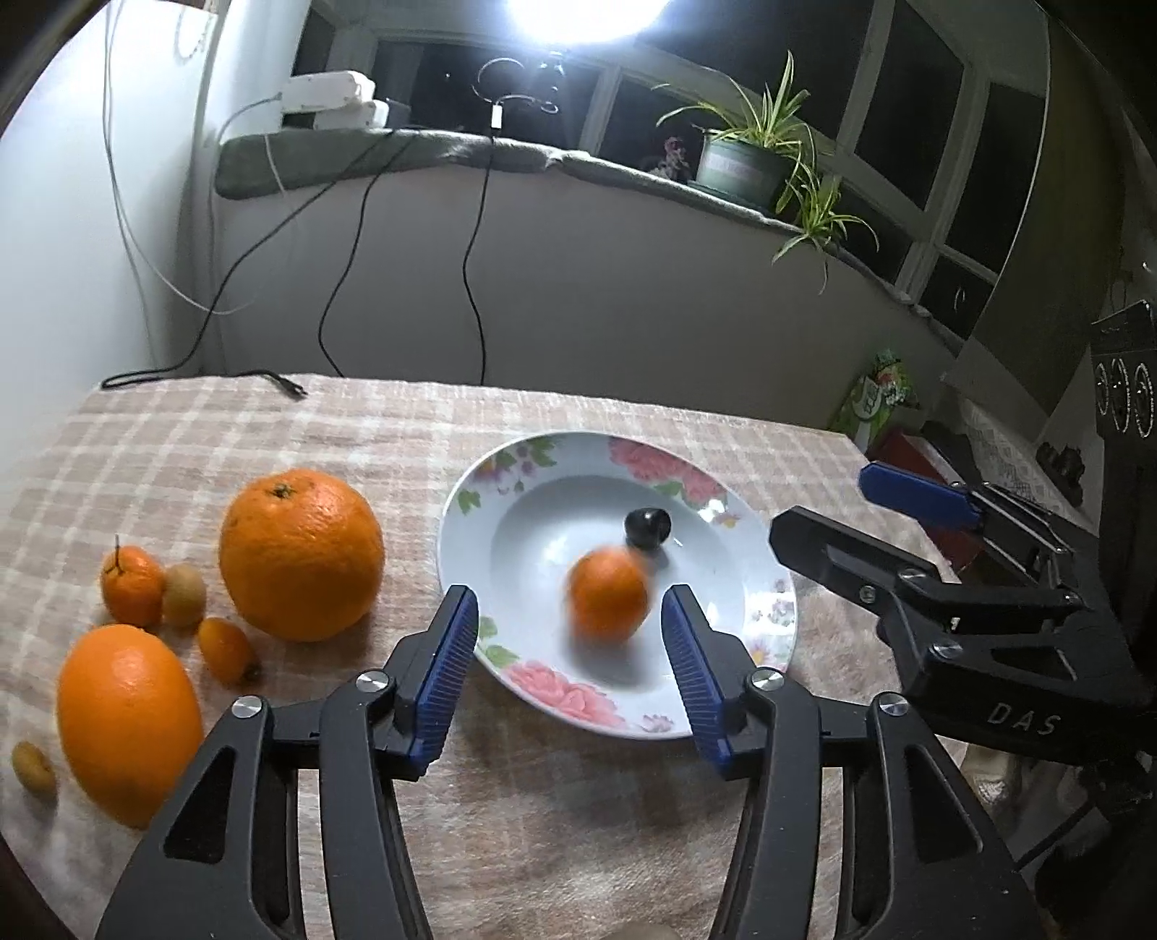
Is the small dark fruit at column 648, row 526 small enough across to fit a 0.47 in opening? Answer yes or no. no
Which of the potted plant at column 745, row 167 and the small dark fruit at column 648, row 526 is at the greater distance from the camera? the potted plant
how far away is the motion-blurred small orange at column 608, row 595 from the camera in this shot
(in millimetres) about 174 mm
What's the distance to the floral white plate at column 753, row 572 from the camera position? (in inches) about 8.8 in
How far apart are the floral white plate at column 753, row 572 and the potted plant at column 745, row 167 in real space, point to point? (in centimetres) about 62.1 cm
